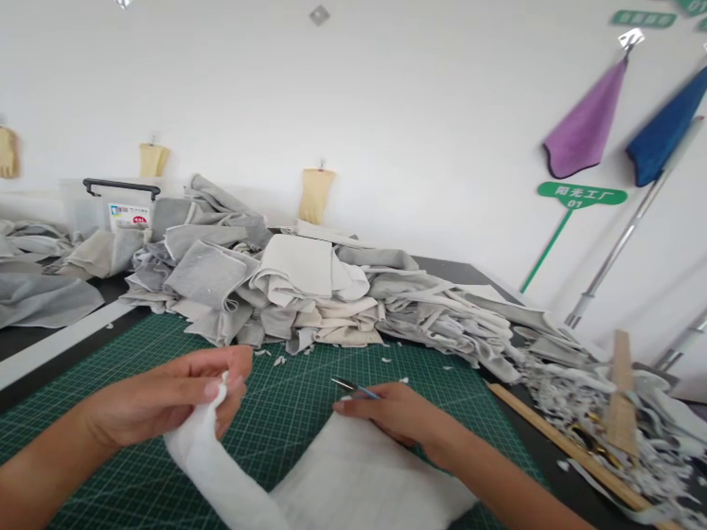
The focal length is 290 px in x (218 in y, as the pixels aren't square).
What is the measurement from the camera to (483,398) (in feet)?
1.704

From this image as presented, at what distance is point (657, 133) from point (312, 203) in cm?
124.3

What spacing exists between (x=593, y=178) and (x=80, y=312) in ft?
5.594

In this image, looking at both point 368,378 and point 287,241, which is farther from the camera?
point 287,241

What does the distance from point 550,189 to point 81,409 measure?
1.559 m

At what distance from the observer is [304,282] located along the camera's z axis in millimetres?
556

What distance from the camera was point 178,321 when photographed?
524 millimetres

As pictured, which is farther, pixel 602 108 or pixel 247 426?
pixel 602 108

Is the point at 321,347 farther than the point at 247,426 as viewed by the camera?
Yes

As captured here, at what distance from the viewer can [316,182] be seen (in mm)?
1199

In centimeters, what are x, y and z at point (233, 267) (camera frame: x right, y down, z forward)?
(-22.2, 0.5, 50.4)

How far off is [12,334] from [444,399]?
0.711m

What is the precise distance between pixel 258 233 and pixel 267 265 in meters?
0.217

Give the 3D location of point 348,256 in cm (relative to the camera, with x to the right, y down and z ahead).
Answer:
(-1.9, -2.9, 69.3)

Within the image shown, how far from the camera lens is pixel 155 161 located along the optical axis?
1.152m

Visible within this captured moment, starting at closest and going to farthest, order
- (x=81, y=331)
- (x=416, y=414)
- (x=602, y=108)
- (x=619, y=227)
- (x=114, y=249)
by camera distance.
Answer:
(x=416, y=414) → (x=81, y=331) → (x=114, y=249) → (x=602, y=108) → (x=619, y=227)

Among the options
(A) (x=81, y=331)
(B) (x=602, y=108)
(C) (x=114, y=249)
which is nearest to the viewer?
(A) (x=81, y=331)

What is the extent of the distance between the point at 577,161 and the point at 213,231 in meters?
1.308

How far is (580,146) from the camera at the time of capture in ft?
3.741

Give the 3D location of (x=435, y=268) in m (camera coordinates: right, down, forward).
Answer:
(0.338, 0.015, 1.340)

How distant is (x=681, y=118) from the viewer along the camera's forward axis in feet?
3.628

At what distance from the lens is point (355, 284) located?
2.044 feet

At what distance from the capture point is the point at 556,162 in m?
1.186
